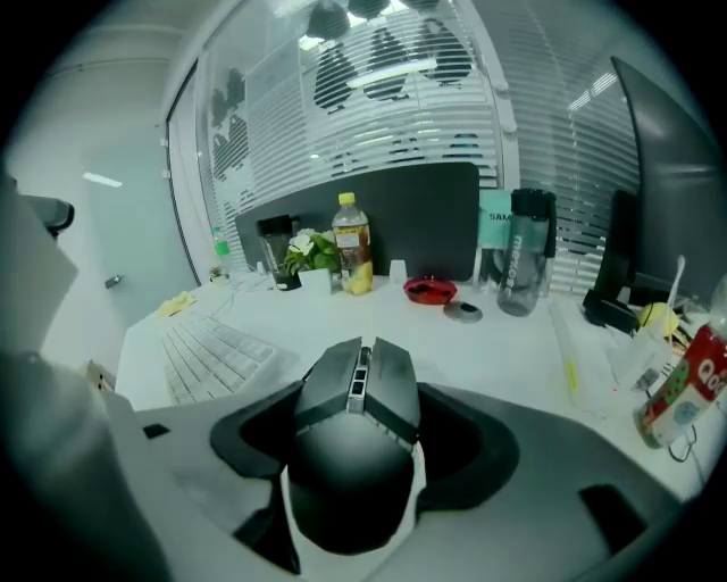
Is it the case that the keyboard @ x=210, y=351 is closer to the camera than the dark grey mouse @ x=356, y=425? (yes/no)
no
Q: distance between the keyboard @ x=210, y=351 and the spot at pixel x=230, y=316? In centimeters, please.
19.4 centimeters
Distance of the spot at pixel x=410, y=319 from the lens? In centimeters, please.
27.2 centimeters
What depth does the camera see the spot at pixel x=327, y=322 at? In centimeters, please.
29.2 centimeters
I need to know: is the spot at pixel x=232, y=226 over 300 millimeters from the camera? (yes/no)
yes
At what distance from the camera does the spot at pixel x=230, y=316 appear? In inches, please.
13.7 inches
